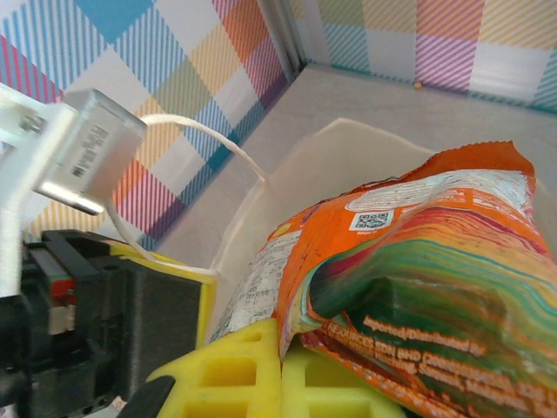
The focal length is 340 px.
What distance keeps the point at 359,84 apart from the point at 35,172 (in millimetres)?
594

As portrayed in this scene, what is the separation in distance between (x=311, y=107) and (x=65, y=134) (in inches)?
21.72

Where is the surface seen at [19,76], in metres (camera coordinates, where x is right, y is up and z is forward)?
(-0.293, 0.154, 0.390)

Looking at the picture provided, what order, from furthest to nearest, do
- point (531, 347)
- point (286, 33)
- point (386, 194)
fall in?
1. point (286, 33)
2. point (386, 194)
3. point (531, 347)

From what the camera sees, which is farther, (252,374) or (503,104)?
(503,104)

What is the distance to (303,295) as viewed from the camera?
72 mm

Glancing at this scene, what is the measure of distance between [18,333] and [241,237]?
13.7cm

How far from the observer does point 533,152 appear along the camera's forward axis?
1.465 feet

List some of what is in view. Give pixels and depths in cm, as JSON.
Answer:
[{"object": "orange snack packet", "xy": [410, 261], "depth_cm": 6.1}]

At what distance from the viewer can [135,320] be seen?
0.14m

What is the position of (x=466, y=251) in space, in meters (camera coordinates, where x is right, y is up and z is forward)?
(0.035, -0.008, 0.062)

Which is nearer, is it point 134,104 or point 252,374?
point 252,374

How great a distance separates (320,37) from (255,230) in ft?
1.74

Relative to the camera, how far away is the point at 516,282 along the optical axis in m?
0.06

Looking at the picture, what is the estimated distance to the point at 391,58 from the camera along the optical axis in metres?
0.58

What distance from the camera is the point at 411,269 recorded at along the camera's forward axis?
0.197 ft

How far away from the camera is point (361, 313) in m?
0.06

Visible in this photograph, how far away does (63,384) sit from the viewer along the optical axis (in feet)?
0.36
